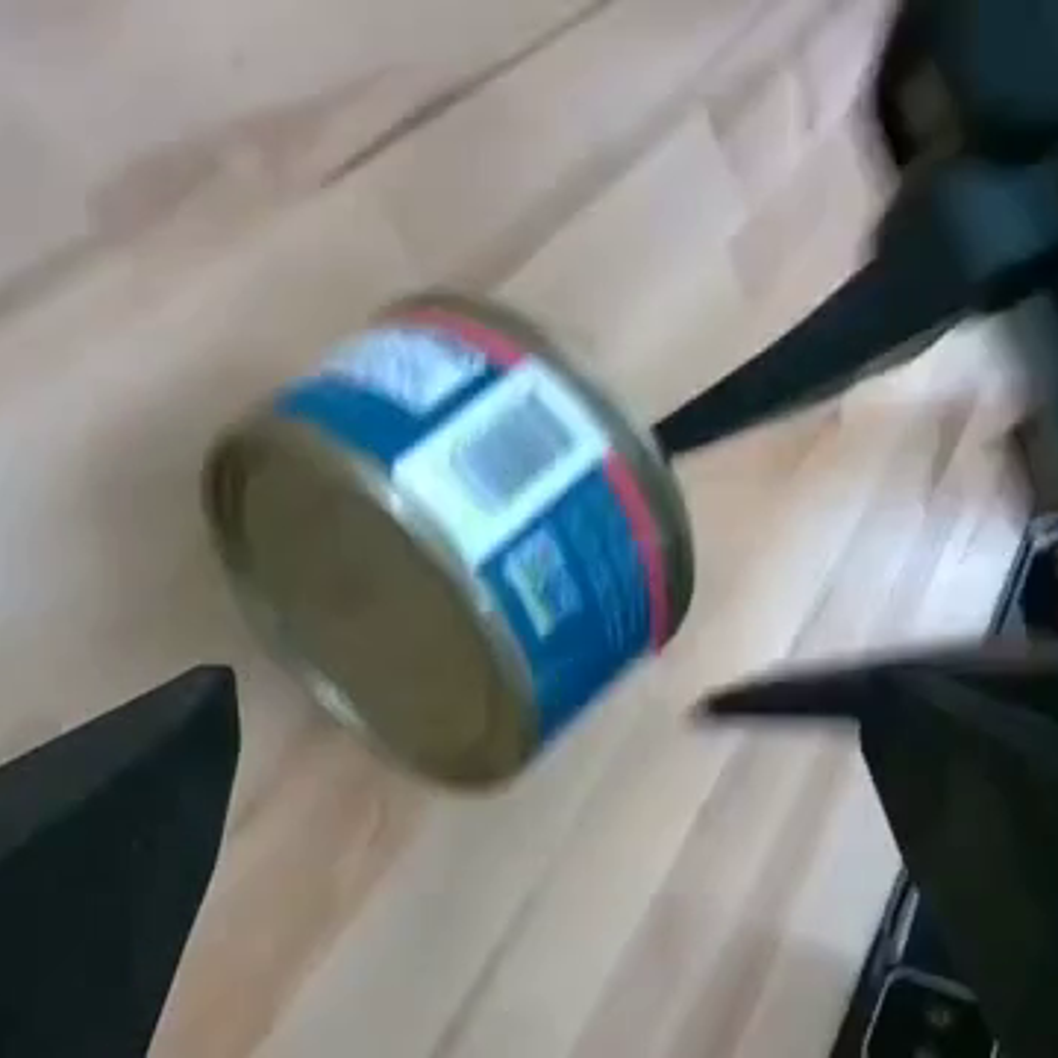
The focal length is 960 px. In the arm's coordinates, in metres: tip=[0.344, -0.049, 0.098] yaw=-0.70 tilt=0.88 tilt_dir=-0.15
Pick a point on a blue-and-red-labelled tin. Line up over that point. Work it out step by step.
Blue-and-red-labelled tin: at (445, 504)
Going straight down, the gripper lands at: (135, 666)
Gap right in the picture: about 0.010 m
Gap up in the picture: about 0.025 m
Picture right, in the arm's axes = (cos(yaw), sin(yaw)) = (cos(-0.70), sin(-0.70)) = (0.765, -0.644)
Picture up, in the arm's axes = (-sin(yaw), cos(yaw)) = (0.644, 0.765)
Move = gap right * picture right + gap up * picture up = 0.010 * (0.765, -0.644) + 0.025 * (0.644, 0.765) = (0.024, 0.013) m
Goal = tip + move = (0.344, -0.049) + (0.024, 0.013) = (0.368, -0.036) m
Distance to move = sqrt(0.024^2 + 0.013^2) = 0.027 m
Lined up before the move (within 0.02 m)? 0.027 >= 0.02, so no
